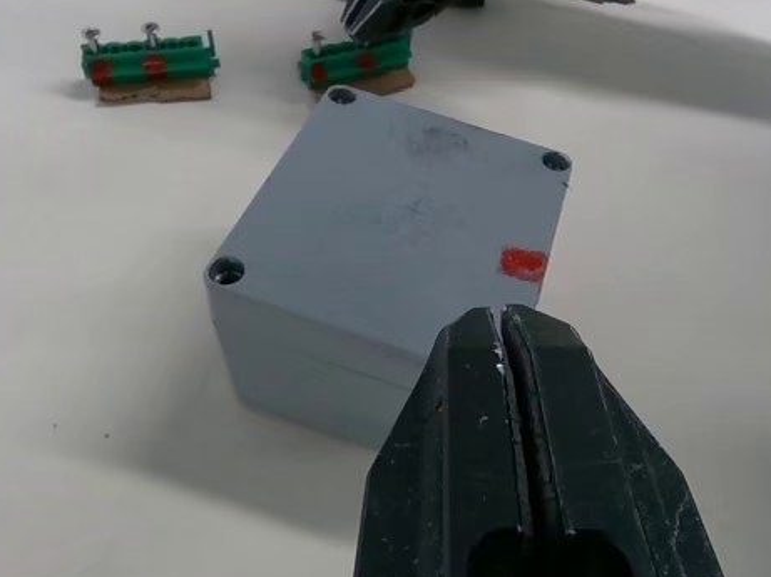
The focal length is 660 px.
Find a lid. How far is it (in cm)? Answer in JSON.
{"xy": [403, 219], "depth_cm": 16.0}
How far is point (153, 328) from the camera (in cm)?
19.1
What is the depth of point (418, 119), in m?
0.18
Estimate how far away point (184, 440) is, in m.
0.17
